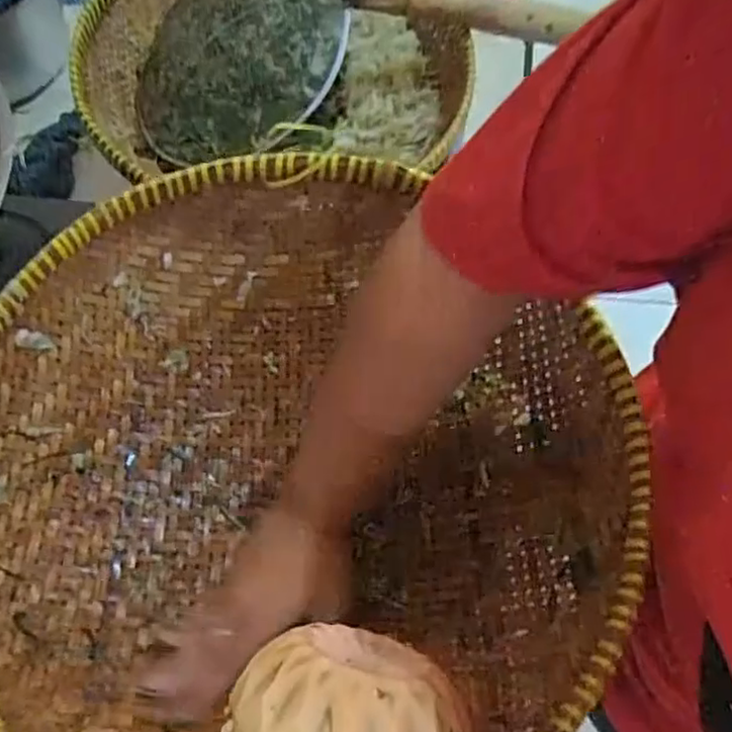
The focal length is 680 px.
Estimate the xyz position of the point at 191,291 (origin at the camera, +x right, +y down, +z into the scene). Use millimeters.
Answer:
(-143, -60, 543)

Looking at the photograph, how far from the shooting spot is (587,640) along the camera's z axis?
0.41 m

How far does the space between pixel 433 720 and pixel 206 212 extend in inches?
15.70

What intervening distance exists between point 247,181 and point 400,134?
8.03 inches

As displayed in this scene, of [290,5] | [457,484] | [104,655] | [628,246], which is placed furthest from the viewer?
[290,5]

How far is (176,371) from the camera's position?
536 millimetres

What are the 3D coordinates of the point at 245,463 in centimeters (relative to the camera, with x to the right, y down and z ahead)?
(-9.8, 7.9, 53.5)

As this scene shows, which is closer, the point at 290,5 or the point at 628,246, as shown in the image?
the point at 628,246

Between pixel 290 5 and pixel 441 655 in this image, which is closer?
pixel 441 655

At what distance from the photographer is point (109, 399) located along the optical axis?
0.51 meters

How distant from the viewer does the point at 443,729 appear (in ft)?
0.96

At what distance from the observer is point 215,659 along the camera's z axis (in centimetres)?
43.1

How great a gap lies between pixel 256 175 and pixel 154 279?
116 millimetres

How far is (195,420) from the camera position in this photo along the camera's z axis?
53.5 cm

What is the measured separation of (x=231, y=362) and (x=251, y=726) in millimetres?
315

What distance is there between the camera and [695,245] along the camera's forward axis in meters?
0.31

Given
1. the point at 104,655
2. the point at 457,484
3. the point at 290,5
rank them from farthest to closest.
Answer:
the point at 290,5 > the point at 457,484 > the point at 104,655

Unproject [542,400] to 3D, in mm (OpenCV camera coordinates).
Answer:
(127, 26, 505)

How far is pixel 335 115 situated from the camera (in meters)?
0.67

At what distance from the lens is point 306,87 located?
69.2 cm

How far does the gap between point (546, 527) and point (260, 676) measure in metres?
0.24

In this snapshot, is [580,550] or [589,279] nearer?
[589,279]

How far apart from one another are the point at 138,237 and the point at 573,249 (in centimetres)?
33.9
